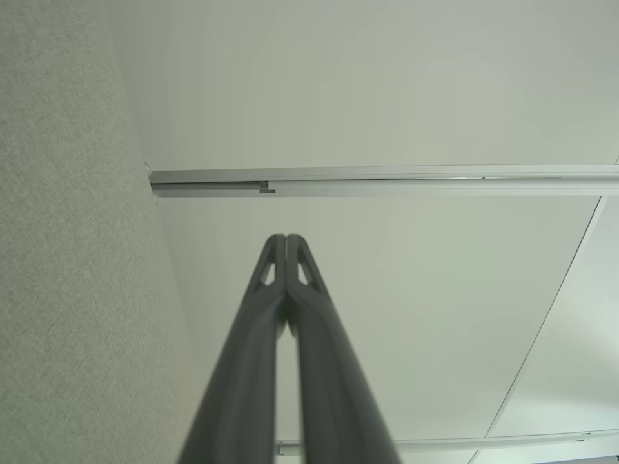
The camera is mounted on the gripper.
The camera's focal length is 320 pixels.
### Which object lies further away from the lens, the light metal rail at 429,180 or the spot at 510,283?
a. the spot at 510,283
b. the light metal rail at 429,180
a.

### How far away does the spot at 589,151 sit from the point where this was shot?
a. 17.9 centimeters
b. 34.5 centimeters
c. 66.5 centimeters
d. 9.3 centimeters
c.

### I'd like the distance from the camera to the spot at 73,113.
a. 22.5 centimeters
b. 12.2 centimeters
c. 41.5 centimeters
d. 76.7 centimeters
a.

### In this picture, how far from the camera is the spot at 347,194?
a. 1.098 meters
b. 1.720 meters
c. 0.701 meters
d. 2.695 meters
c.

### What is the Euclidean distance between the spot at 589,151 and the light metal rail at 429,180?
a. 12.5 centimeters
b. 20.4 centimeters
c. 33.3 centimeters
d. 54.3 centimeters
c.

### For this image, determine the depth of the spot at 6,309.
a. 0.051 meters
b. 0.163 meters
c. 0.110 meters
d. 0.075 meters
b.

